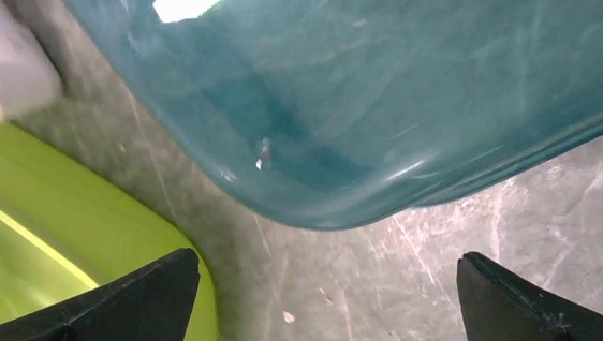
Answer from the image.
How much further from the camera does the point at [14, 258] appear to be than the point at [31, 4]? Answer in a sentence.
=> I'd say 0.192 meters.
Which of the two, the point at [331, 76] or the teal basin at [440, 63], is further from the camera? Answer in a sentence.
=> I think the point at [331, 76].
Depth check: is the point at [25, 275] in front of the point at [368, 26] from the camera's point of view?
=> no
